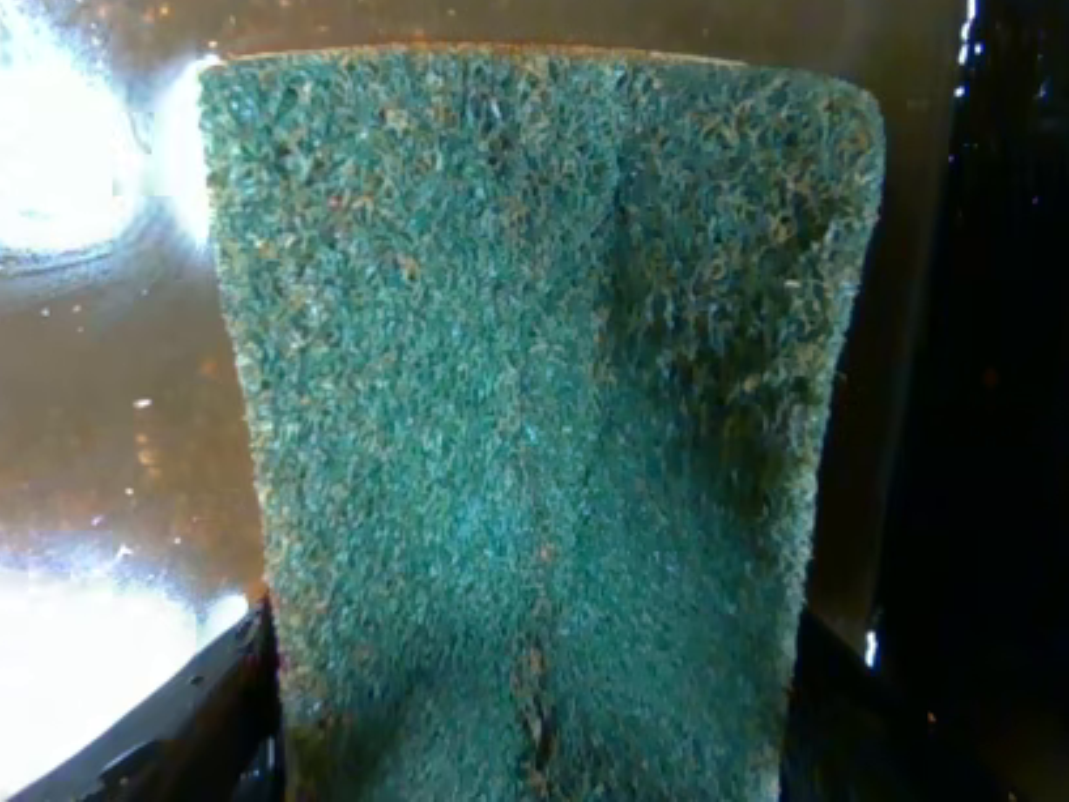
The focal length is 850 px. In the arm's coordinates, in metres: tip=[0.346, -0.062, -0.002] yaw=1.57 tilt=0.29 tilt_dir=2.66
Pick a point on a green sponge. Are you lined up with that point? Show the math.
Green sponge: pixel (531, 387)
Spot straight below the gripper: (523, 634)
Offset right in the image ≈ -0.003 m
Offset up in the image ≈ 0.034 m
Image right, in the arm's axes = (cos(yaw), sin(yaw)) = (cos(1.57), sin(1.57)) = (0.001, 1.000)
Image up, in the arm's axes = (-sin(yaw), cos(yaw)) = (-1.000, 0.001)
Move = offset right × image right + offset up × image up = -0.003 × (0.001, 1.000) + 0.034 × (-1.000, 0.001) = (-0.034, -0.003) m
Target = tip + move = (0.346, -0.062) + (-0.034, -0.003) = (0.312, -0.065) m
Length of the move = √((-0.034)² + (-0.003)²) = 0.034 m
Lined up (within 0.02 m)? 0.034 ≥ 0.02, so no
